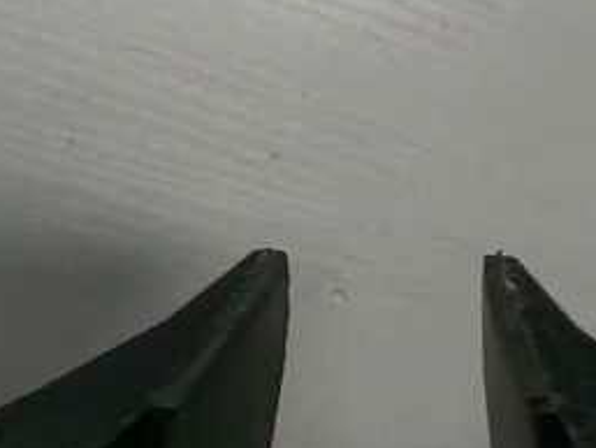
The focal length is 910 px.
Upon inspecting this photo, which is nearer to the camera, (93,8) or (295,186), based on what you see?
(93,8)

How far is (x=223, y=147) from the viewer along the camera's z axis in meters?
0.235

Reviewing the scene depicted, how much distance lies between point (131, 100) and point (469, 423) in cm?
13.8

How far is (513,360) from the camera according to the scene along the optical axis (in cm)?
9.7

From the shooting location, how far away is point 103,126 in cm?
22.7

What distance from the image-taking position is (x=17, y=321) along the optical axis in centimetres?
23.3

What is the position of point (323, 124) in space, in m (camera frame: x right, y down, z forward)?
(0.007, -0.026, 0.241)

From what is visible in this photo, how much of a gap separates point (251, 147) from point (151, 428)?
15.9cm

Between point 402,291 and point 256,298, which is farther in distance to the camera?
point 402,291

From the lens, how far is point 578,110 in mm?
259

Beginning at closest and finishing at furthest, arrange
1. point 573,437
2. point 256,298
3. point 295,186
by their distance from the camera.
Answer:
point 573,437, point 256,298, point 295,186

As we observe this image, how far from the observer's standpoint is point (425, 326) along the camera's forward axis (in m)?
0.263

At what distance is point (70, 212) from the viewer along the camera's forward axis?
0.230 metres

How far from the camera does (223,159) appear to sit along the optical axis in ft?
0.775

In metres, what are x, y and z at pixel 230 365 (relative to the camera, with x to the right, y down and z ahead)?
(-0.008, 0.016, 0.109)

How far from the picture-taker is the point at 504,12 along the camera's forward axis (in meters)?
0.246

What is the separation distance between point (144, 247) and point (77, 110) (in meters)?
0.038

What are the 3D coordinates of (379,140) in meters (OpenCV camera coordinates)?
(0.022, -0.023, 0.246)

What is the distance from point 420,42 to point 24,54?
9.9 cm

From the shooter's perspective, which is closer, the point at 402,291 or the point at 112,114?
the point at 112,114

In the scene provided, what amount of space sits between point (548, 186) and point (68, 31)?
0.139 m

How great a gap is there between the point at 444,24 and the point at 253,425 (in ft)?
0.491

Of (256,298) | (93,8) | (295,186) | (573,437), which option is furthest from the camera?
(295,186)
